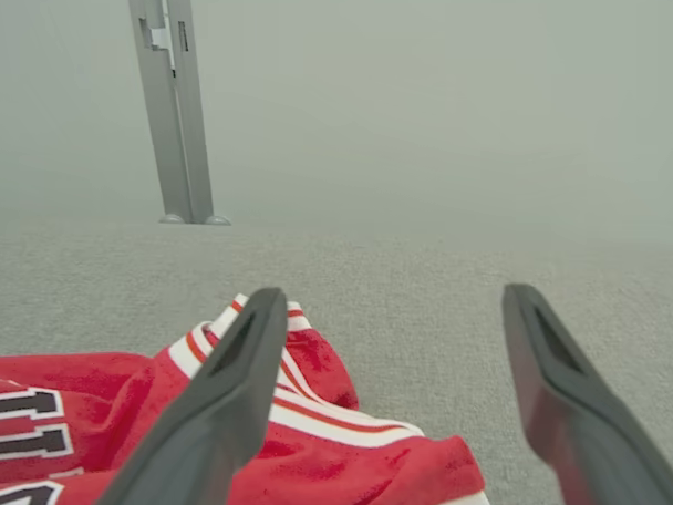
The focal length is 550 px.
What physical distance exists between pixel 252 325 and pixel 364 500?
127 millimetres

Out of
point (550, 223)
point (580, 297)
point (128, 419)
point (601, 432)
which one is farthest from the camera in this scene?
point (550, 223)

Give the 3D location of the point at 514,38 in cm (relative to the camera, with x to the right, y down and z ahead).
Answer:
(22.1, -26.7, 66.7)

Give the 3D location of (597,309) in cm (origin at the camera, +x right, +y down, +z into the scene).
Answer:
(18.1, 4.0, 36.9)

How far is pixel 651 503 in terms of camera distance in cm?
6.1

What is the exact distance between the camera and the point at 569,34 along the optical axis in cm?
66.0

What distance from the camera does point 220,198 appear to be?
0.806 metres

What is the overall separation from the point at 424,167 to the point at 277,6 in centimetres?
27.9

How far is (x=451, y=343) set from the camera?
32.8 centimetres

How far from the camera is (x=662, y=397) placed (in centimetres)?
29.0

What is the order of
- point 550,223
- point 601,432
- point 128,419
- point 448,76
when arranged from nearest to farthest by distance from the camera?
1. point 601,432
2. point 128,419
3. point 448,76
4. point 550,223

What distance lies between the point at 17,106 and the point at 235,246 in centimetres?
51.0

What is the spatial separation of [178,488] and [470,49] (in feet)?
2.291

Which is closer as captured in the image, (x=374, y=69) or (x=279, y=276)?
(x=279, y=276)

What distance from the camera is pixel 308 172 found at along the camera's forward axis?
77.2cm

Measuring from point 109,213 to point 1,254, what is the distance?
0.416 m

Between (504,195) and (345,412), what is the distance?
1.940 feet

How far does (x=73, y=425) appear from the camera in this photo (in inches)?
8.37

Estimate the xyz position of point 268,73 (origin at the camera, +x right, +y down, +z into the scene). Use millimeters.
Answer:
(-88, -231, 714)

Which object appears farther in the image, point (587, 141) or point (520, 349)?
point (587, 141)

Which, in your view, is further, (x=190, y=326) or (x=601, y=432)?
(x=190, y=326)

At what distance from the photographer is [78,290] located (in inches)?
14.77

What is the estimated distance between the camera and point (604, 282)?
15.87 inches
